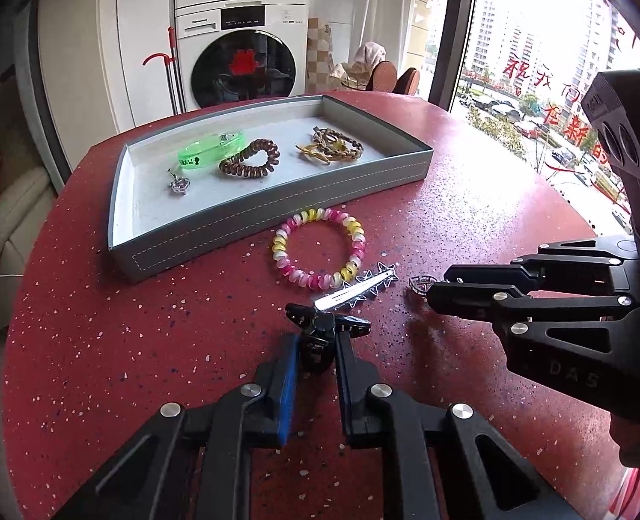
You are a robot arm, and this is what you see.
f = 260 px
### In this photo, does the surface at (394, 402) lie less than 30mm from the point the shot was taken from? Answer yes or no.
no

### Could you check which is nearer to the camera, the surface at (182, 378) or the surface at (420, 159)? Answer in a sentence.
It's the surface at (182, 378).

### How far back from the lens is the surface at (218, 360)? Tell me briefly.
Somewhere near 128mm.

### I'm checking: the surface at (468, 131) further than 580mm from the camera? Answer yes or no.
no

### Identify whichever of the surface at (401, 170) and the surface at (260, 119) lies farther from the camera. Answer in a sentence.
The surface at (260, 119) is farther.

